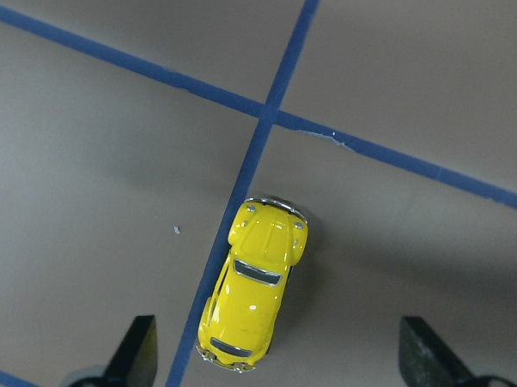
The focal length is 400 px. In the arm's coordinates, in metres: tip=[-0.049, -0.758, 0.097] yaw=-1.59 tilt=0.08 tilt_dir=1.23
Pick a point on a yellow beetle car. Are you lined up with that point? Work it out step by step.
Yellow beetle car: pixel (268, 234)
Spot straight below the gripper: (274, 272)
Gap right in the image: about -0.003 m
Gap up in the image: about 0.021 m
Image right, in the arm's axes = (cos(yaw), sin(yaw)) = (cos(-1.59), sin(-1.59)) = (-0.019, -1.000)
Image up, in the arm's axes = (-sin(yaw), cos(yaw)) = (1.000, -0.019)
Move = gap right * image right + gap up * image up = -0.003 * (-0.019, -1.000) + 0.021 * (1.000, -0.019) = (0.021, 0.003) m
New position = tip + move = (-0.049, -0.758) + (0.021, 0.003) = (-0.028, -0.755) m
Distance to move = sqrt(0.021^2 + 0.003^2) = 0.021 m
Lined up (within 0.02 m)? 0.021 >= 0.02, so no
